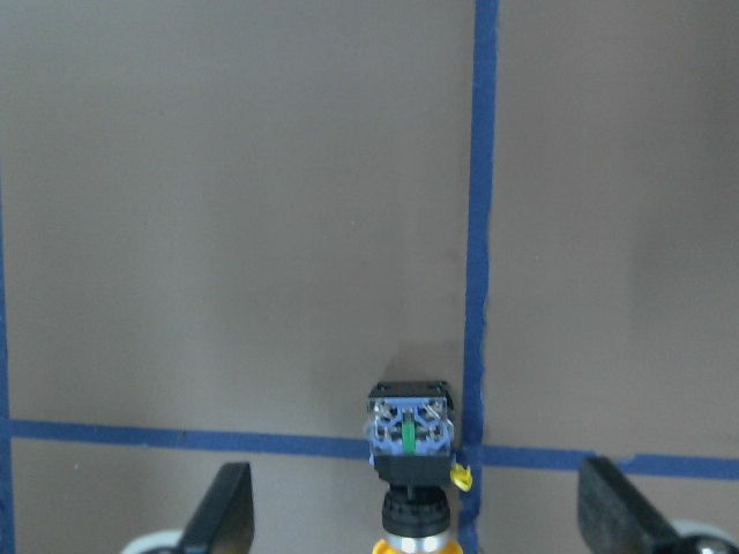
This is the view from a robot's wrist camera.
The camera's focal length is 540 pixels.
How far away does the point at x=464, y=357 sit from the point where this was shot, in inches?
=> I'd say 9 inches.
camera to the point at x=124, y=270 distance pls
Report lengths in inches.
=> About 10 inches.
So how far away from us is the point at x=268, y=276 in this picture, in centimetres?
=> It's about 24 centimetres away.
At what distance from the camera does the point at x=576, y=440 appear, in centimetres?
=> 23 centimetres from the camera.
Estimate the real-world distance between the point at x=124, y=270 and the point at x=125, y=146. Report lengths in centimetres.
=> They're about 6 centimetres apart.
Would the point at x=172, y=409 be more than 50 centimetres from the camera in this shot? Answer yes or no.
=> no
